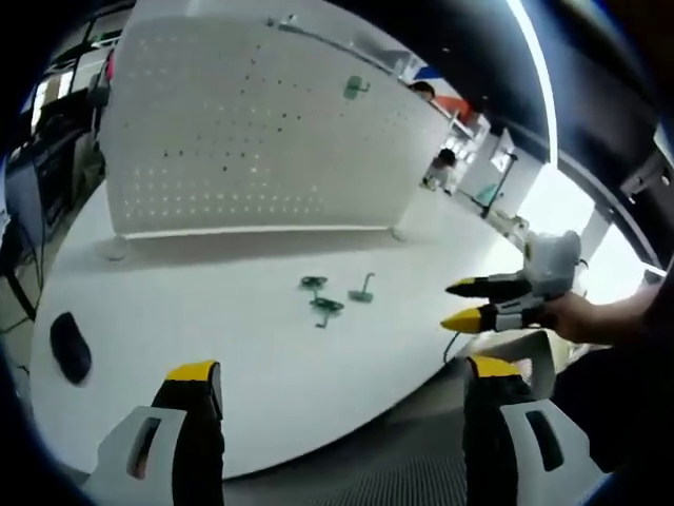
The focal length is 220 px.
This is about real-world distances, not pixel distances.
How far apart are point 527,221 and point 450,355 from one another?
4.19 m

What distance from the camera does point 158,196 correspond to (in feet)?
0.87

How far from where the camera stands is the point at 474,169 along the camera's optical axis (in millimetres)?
4197

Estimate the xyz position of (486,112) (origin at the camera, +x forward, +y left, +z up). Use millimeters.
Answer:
(3216, -3074, 3064)

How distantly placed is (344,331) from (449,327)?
149 mm

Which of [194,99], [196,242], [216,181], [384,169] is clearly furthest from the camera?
[384,169]

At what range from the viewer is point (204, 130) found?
0.802ft

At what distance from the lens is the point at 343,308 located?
0.35m

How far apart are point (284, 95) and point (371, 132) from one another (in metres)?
0.19

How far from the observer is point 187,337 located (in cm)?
21.3

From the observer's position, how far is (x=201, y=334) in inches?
8.87

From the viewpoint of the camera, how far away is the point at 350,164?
1.408ft

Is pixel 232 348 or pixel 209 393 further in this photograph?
pixel 232 348

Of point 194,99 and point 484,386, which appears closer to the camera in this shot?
point 484,386

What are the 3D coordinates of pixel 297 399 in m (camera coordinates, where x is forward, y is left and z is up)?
(0.214, 0.048, -0.159)

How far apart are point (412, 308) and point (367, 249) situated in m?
0.18

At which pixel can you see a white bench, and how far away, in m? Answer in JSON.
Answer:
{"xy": [212, 348], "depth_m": 0.219}

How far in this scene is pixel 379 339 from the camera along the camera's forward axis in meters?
0.32
